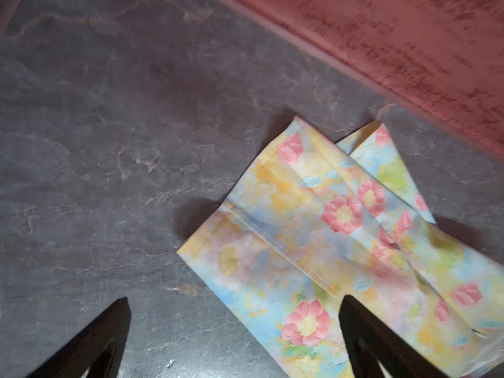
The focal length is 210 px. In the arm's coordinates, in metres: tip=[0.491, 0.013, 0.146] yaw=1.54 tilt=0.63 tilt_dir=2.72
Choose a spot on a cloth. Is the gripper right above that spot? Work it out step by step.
Cloth: pixel (322, 227)
Where the gripper would land: (204, 259)
Gap right in the picture ≈ 0.144 m
Gap up in the picture ≈ 0.022 m
Picture right, in the arm's axes = (cos(yaw), sin(yaw)) = (cos(1.54), sin(1.54)) = (0.031, 1.000)
Picture up, in the arm's axes = (-sin(yaw), cos(yaw)) = (-1.000, 0.031)
Move = gap right * picture right + gap up * picture up = 0.144 * (0.031, 1.000) + 0.022 * (-1.000, 0.031) = (-0.018, 0.145) m
Target = tip + move = (0.491, 0.013) + (-0.018, 0.145) = (0.473, 0.158) m
Distance to move = sqrt((-0.018)^2 + 0.145^2) = 0.146 m
Lined up (within 0.02 m)? 0.146 >= 0.02, so no
